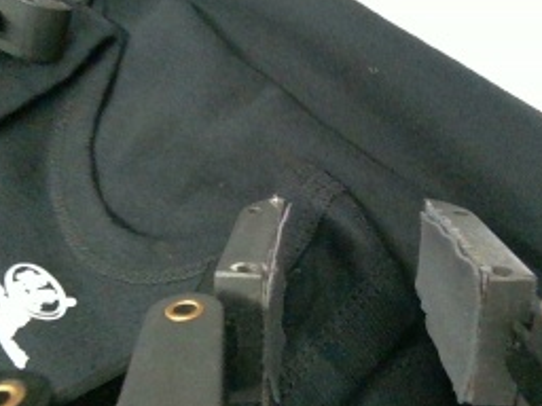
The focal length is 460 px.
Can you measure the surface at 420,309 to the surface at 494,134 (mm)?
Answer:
Around 54mm.
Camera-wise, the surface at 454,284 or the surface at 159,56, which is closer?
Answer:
I'd say the surface at 454,284.
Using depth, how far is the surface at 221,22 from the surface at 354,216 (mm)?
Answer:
Best guess: 107mm.
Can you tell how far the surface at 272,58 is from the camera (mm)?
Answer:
Its depth is about 166mm.
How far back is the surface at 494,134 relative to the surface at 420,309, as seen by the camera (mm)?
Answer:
It's 21mm deeper.
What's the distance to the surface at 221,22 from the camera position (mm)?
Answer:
Close to 178mm.
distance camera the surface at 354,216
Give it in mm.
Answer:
I'd estimate 110mm.
